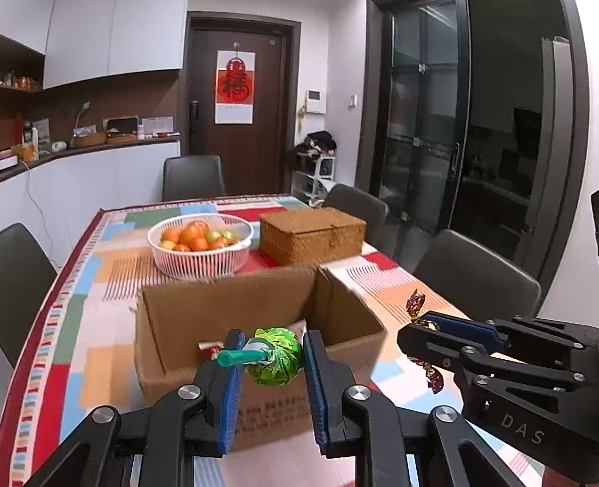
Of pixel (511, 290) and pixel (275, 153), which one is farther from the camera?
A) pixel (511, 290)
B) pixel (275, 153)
B

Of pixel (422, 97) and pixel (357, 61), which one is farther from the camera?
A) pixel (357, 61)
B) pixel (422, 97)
A

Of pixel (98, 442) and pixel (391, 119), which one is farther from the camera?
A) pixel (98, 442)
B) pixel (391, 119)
B

